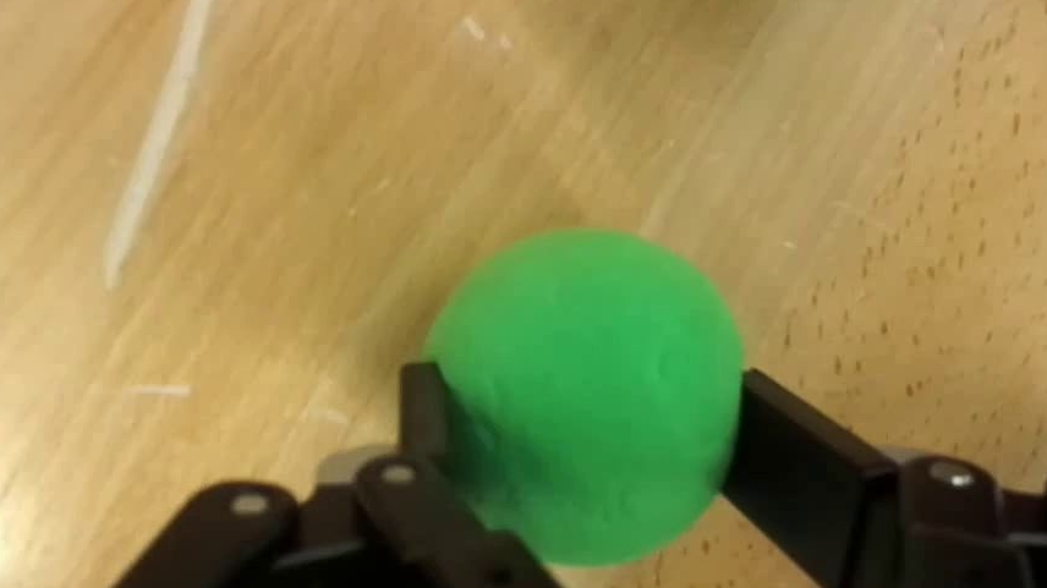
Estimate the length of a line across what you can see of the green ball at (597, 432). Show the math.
Physical size ≈ 5.9 cm
Opposite edges: (561, 231), (621, 561)
Apparent size = sqrt((621 - 561)^2 + (561 - 231)^2) = 335 px
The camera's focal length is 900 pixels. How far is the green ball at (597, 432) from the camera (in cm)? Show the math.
Depth = focal length * physical size / apparent size = 900 * 5.9 / 335 = 15.9 cm
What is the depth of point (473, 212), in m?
0.176
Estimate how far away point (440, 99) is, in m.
0.170
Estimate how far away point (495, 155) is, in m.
0.174
